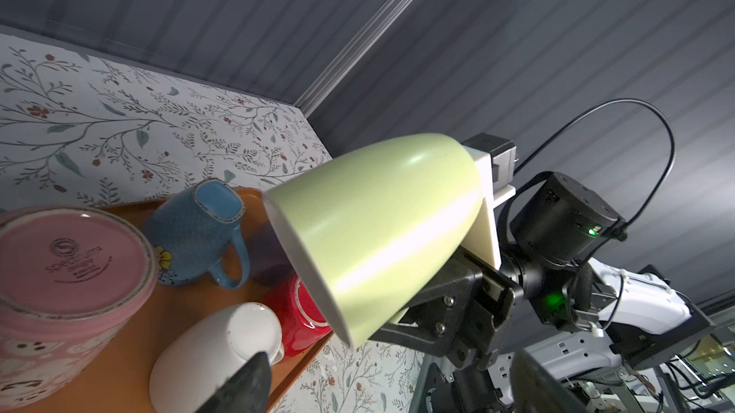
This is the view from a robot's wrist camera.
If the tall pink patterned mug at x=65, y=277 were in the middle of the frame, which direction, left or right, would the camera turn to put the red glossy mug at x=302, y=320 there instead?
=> right
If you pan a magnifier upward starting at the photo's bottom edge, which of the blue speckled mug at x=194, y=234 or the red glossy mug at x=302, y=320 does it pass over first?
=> the red glossy mug
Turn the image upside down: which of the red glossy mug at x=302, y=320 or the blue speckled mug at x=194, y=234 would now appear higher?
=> the red glossy mug
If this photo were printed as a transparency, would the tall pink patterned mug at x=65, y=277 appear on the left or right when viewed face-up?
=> left
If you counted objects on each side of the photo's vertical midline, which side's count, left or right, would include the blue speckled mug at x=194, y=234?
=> left
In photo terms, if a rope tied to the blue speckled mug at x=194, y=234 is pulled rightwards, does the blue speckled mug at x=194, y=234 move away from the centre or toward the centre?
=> toward the centre
